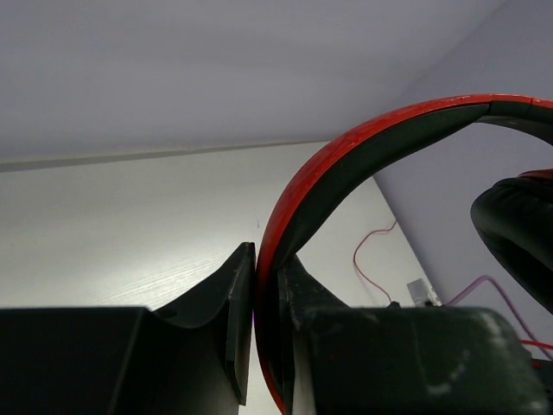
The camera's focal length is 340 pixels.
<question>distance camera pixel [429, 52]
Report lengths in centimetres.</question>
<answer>77.5 centimetres.</answer>
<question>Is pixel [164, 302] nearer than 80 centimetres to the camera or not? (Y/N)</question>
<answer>Y.</answer>
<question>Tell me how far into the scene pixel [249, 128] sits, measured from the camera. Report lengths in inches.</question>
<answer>29.8 inches.</answer>
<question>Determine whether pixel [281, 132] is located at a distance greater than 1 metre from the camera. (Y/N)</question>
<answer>N.</answer>
